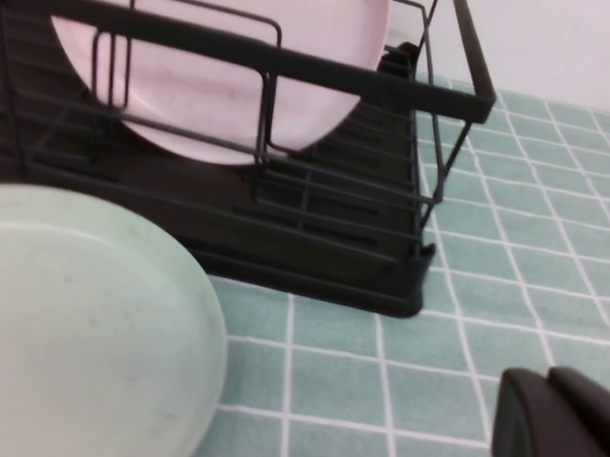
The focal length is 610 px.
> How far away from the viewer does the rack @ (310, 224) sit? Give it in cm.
Around 38.8 centimeters.
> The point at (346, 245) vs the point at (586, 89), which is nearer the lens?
The point at (346, 245).
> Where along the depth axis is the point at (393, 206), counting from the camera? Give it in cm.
Around 40.3 centimeters.
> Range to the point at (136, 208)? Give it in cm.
Around 35.9 centimeters.
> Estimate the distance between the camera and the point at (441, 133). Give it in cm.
Around 53.7 centimeters.
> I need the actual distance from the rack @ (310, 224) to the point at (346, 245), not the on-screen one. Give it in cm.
Around 3.3 centimeters.
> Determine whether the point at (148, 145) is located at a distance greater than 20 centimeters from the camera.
Yes.
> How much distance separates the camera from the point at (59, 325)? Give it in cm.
Around 29.1 centimeters.
